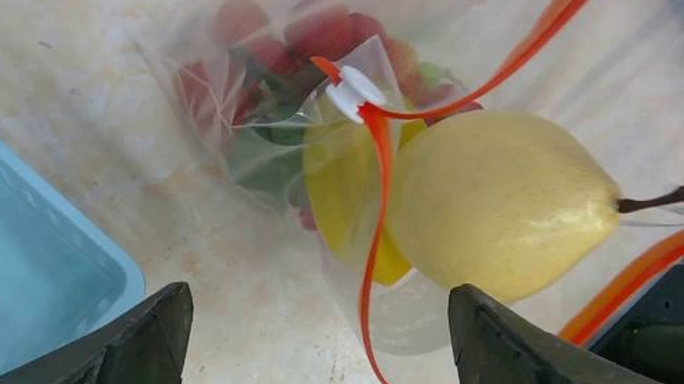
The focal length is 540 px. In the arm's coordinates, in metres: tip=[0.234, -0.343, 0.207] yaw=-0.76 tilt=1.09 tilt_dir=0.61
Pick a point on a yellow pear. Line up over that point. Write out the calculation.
Yellow pear: pixel (501, 201)
Spot straight below the gripper: (213, 313)
Gap right in the picture ≈ 0.065 m
Gap up in the picture ≈ 0.033 m
Picture right, in the arm's axes = (cos(yaw), sin(yaw)) = (cos(-0.76), sin(-0.76)) = (0.725, -0.689)
Picture up, in the arm's axes = (-sin(yaw), cos(yaw)) = (0.689, 0.725)
Move = gap right × picture right + gap up × picture up = 0.065 × (0.725, -0.689) + 0.033 × (0.689, 0.725) = (0.070, -0.021) m
Target = tip + move = (0.234, -0.343) + (0.070, -0.021) = (0.304, -0.364) m
Distance to move = √(0.070² + (-0.021)²) = 0.073 m
Already lined up (within 0.02 m)? 0.073 ≥ 0.02, so no
